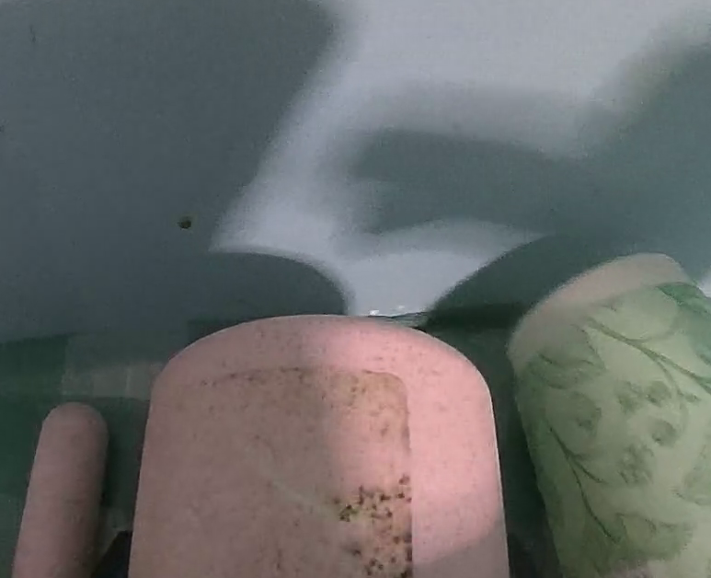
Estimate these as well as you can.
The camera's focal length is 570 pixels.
Comparing the point at [693, 311] with the point at [352, 352], the nearer to the camera is the point at [352, 352].
Comparing the point at [1, 41] with the point at [241, 162], the nearer to the camera is the point at [1, 41].
Comparing the point at [474, 278] with the point at [269, 199], the nearer to the camera is the point at [269, 199].
The distance from the camera to the point at [544, 451] comes out to 12.6 cm.
